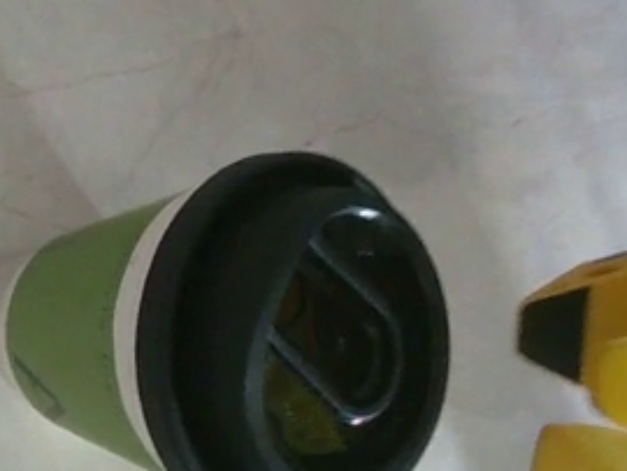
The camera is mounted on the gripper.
How far from the camera would you say the spot at (217, 98) is?
(A) 68.2 cm
(B) 17.6 cm
(C) 34.7 cm
Answer: (C)
How far is the spot at (84, 73) from the spot at (249, 221)?
(A) 19.8 cm
(B) 41.8 cm
(C) 28.7 cm
(D) 13.6 cm
Answer: (D)
Going by depth from the camera, is the spot at (368, 432) the nearer one relative to the spot at (84, 73)?
(A) No
(B) Yes
Answer: (B)
distance camera the spot at (409, 360)
(A) 15.9 cm
(B) 22.8 cm
(C) 11.1 cm
(D) 7.7 cm
Answer: (B)
What's the camera's distance to the spot at (249, 221)?
(A) 11.3 cm
(B) 6.3 cm
(C) 36.3 cm
(D) 20.2 cm
Answer: (D)
